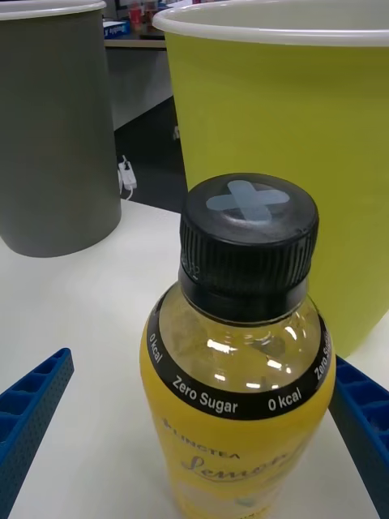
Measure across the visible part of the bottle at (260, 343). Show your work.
Physical size ≈ 5.7 cm
Edge pixels: (140, 358), (329, 336)
Apparent size = √((329 − 140)² + (358 − 336)²) = 190 px
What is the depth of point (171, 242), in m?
0.390
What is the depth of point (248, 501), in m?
0.121
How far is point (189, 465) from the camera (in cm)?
10.1
